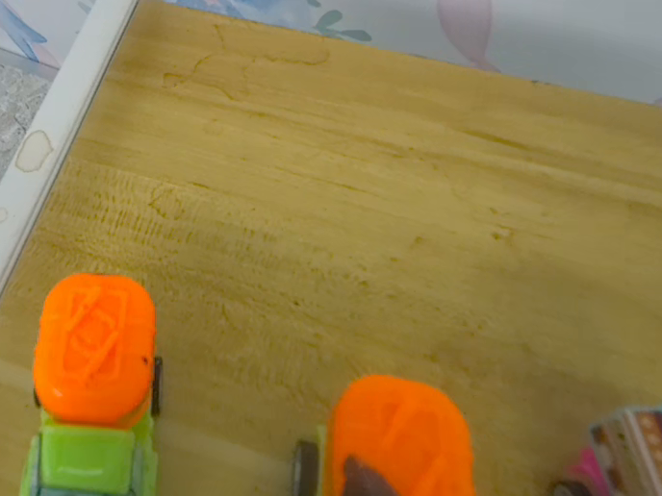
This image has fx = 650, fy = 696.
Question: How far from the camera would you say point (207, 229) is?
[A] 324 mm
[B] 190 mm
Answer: B

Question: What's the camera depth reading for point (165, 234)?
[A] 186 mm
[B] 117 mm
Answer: A

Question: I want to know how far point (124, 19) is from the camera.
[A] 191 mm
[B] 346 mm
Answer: A

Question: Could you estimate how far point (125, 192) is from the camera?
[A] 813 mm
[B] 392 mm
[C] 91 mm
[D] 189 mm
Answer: D

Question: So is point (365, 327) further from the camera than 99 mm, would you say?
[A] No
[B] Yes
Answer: B

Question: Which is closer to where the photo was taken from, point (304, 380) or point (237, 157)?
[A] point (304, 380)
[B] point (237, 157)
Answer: A

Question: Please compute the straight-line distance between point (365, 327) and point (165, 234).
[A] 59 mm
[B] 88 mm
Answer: A

